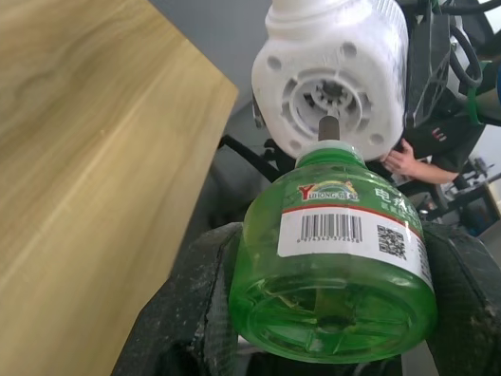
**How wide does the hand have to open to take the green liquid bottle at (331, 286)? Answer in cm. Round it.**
about 4 cm

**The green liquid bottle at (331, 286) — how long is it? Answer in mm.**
about 54 mm

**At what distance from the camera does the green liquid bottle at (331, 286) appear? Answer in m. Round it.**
about 0.07 m

